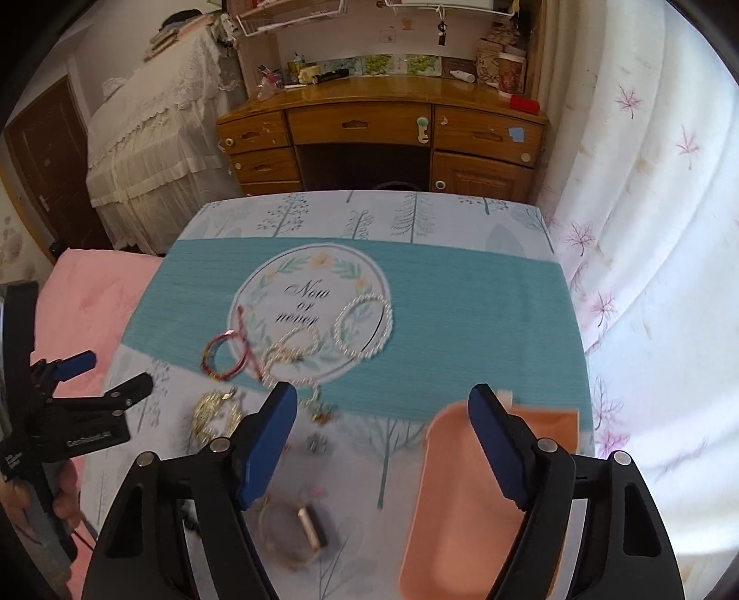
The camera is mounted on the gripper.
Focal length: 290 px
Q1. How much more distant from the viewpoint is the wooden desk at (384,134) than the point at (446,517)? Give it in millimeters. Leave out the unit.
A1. 578

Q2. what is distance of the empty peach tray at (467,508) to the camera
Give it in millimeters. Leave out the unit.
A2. 188

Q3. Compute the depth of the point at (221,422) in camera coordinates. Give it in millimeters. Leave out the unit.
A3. 243

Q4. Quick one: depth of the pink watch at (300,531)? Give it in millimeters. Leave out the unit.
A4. 185

